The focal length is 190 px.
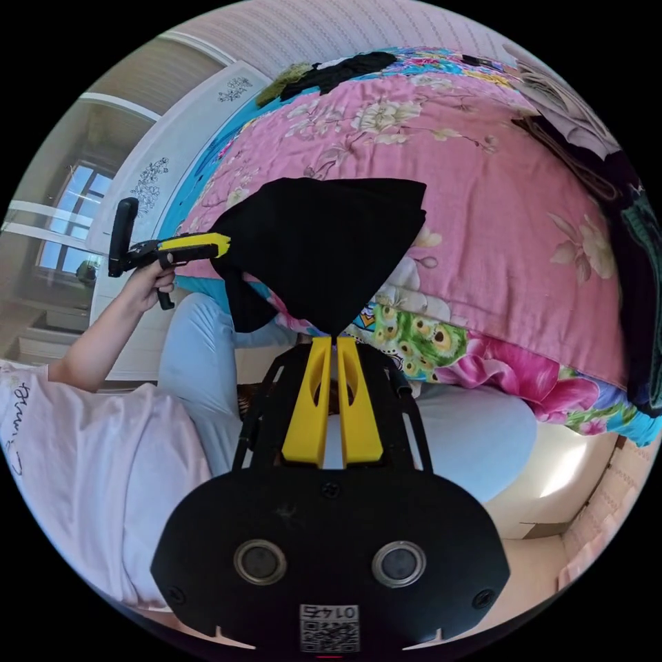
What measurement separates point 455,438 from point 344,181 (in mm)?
371

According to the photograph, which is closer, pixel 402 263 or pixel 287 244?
pixel 402 263

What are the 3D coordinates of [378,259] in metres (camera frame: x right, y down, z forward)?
(0.056, -0.091, 0.212)

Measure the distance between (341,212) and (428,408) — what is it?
27.9 centimetres

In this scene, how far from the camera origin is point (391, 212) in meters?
0.204

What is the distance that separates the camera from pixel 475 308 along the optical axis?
172mm

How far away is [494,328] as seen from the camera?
0.160 metres

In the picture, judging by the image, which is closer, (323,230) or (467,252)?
(467,252)

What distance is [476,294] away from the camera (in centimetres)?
16.8

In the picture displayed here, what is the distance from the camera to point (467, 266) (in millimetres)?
170

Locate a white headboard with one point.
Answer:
(159, 173)

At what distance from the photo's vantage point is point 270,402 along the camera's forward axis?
76mm

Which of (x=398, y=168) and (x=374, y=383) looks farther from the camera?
(x=398, y=168)

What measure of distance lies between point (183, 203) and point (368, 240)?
1.112 m

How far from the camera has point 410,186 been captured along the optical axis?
0.648ft

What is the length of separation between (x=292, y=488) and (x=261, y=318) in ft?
1.178

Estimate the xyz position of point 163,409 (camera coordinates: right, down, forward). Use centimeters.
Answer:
(-24.7, 10.6, 21.0)

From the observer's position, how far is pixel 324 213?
9.32 inches
